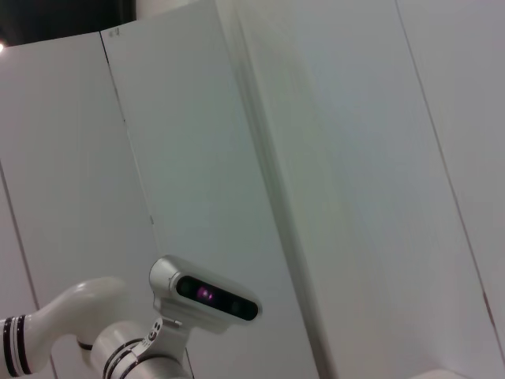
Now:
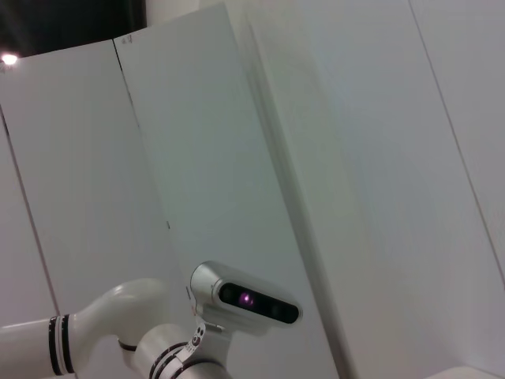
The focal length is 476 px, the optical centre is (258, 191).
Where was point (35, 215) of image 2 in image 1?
[16, 209]
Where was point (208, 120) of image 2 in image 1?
[195, 117]
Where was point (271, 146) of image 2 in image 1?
[258, 145]
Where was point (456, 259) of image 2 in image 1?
[436, 263]
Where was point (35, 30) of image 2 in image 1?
[22, 19]
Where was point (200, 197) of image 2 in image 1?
[184, 194]
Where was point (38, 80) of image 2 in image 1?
[22, 71]
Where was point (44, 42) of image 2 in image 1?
[31, 32]
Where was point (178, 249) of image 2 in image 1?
[162, 246]
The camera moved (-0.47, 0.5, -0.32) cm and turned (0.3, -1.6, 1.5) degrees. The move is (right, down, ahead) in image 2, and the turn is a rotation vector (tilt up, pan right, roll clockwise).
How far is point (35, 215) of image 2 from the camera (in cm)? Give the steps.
In image 1: (16, 209)
Lens distortion: small
Corrected for the turn = (16, 209) rotated by (-0.3, 1.6, -1.5) degrees = (33, 217)
Parallax in x = 33 - 35 = -2 px, too small to triangulate
Estimated depth ≈ 149.4 cm
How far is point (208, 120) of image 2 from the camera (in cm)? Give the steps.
In image 1: (195, 117)
Lens distortion: small
Corrected for the turn = (195, 117) rotated by (-0.3, 1.6, -1.5) degrees = (207, 121)
Parallax in x = 207 - 208 = -1 px, too small to triangulate
Estimated depth ≈ 153.7 cm
